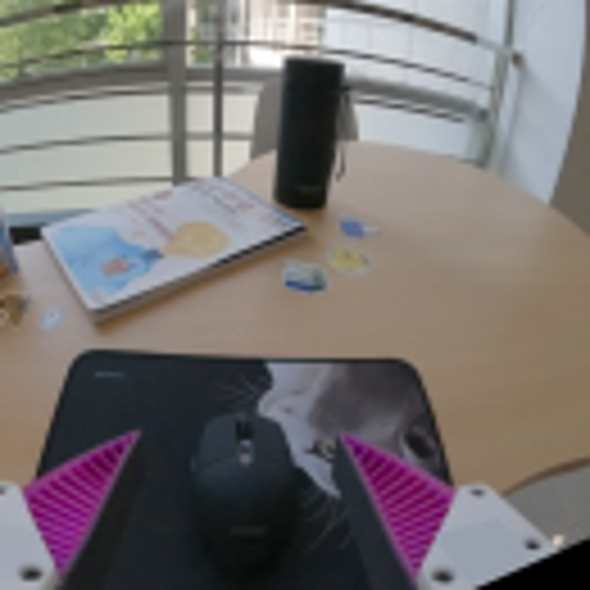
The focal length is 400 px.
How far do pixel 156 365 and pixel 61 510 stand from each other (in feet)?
0.75

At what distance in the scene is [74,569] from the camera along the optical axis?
0.214ft

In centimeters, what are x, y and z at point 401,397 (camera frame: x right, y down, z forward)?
(9.1, 8.4, 31.6)

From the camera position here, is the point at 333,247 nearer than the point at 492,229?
Yes

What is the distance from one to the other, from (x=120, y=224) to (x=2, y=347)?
21.8cm

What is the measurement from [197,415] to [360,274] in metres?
0.25

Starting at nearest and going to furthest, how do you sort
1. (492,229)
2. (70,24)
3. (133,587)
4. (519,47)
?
(133,587)
(492,229)
(70,24)
(519,47)

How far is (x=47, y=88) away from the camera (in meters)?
1.32

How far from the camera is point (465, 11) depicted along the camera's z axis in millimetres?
1437

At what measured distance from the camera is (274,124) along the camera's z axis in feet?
3.74

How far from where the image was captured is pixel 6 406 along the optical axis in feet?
0.81

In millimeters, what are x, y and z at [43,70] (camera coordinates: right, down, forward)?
(-1058, -1001, 1264)

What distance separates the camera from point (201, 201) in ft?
1.71

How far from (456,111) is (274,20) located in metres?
0.97

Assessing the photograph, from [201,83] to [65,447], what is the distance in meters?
1.57

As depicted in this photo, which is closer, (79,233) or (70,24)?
(79,233)

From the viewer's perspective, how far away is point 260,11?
1289mm

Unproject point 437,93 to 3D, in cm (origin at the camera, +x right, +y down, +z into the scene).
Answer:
(72.1, -95.5, 164.4)

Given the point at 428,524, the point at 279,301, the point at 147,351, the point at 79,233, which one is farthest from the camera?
the point at 79,233

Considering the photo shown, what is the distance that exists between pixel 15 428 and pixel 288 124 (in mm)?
463

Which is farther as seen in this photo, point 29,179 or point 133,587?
point 29,179

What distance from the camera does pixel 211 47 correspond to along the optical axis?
1.35 meters

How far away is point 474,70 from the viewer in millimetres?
1553
